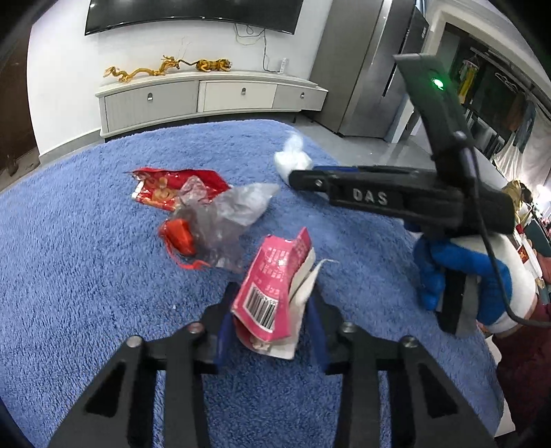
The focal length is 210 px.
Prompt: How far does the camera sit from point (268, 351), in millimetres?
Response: ~98mm

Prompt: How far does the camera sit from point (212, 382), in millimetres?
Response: ~89mm

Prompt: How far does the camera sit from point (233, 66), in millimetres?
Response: ~1238mm

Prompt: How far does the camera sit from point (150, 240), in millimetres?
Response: ~137mm

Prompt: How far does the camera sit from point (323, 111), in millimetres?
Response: ~1744mm

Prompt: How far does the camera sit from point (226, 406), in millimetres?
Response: ~81mm

